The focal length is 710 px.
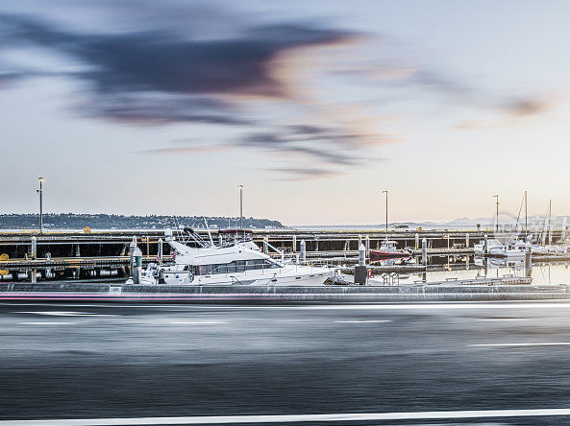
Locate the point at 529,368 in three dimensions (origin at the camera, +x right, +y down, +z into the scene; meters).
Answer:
(2.68, 1.72, 7.67)

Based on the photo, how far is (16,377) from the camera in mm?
7502

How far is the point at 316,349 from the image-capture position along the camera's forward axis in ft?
30.7

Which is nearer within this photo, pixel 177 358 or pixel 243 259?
pixel 177 358

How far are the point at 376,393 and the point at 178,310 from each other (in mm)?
9522

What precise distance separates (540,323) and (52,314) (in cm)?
957

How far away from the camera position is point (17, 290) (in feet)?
65.3

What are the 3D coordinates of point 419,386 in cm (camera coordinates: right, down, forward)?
(131, 168, 683)

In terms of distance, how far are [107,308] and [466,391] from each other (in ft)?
36.3

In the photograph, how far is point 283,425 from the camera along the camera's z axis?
538cm

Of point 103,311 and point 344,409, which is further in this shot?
point 103,311

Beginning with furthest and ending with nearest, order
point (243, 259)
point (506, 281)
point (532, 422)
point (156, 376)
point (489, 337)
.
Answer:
1. point (506, 281)
2. point (243, 259)
3. point (489, 337)
4. point (156, 376)
5. point (532, 422)

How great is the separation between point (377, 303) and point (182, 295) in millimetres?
5230

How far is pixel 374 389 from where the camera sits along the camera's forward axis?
671 cm

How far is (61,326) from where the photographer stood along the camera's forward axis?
40.7 feet

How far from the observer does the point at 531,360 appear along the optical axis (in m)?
8.25

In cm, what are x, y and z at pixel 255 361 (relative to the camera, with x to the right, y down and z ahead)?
(-35, 177, 847)

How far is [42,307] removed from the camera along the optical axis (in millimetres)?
16500

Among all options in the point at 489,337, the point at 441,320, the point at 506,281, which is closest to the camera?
the point at 489,337

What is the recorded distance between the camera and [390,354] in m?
8.83

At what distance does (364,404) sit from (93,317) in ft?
29.8

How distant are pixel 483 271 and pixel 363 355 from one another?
240ft

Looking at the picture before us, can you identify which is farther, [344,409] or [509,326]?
[509,326]
